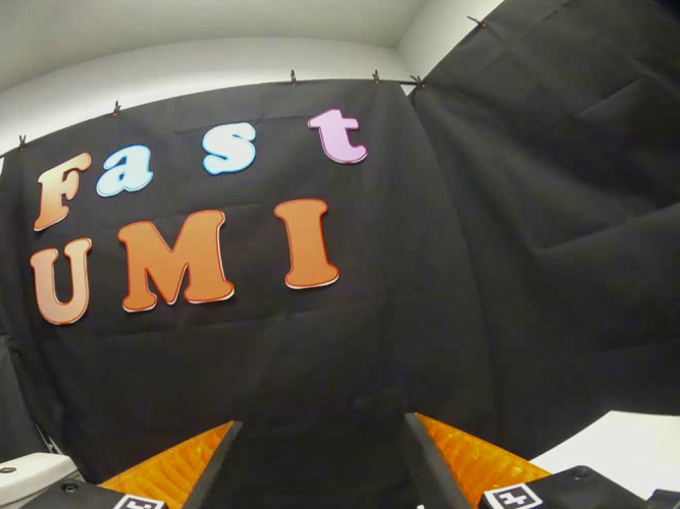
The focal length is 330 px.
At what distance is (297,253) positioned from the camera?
1.14 m

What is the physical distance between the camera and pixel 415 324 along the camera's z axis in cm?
112.0

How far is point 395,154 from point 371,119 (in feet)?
0.79

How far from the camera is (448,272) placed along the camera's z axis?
3.946 ft

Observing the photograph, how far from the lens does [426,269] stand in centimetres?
119.8

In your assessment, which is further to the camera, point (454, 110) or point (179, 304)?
point (454, 110)

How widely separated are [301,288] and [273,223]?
28.4 centimetres

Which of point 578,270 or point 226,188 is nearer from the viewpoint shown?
point 578,270

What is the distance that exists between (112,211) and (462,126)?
4.902ft

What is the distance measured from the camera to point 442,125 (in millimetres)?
1412

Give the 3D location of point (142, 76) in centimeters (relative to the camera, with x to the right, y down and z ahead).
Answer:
(-123.6, -138.2, 158.5)

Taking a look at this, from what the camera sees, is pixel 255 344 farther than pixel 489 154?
No

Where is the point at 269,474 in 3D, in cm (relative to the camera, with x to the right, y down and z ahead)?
(-23.0, 84.8, 87.3)

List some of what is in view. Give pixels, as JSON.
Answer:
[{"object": "tank", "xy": [11, 482]}]

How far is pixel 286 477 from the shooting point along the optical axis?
88.0cm

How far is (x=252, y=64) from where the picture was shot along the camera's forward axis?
191.1 centimetres

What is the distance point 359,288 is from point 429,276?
271 mm

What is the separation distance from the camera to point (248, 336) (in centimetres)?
100.6
